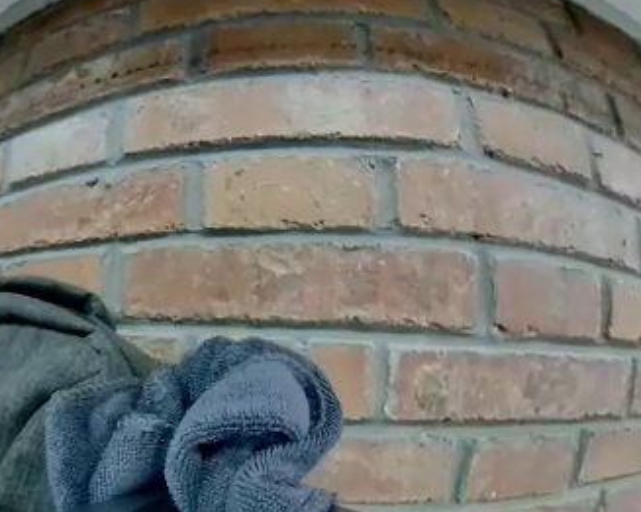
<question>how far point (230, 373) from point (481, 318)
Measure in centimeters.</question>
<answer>Approx. 16.5 centimeters.</answer>
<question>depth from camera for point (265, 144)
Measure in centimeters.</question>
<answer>Approx. 19.4 centimeters.</answer>
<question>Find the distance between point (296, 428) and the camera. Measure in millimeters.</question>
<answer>Approx. 80 millimeters.</answer>
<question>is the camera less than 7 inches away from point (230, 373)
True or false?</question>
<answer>True.</answer>
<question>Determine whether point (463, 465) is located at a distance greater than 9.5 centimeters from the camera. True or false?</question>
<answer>True.</answer>
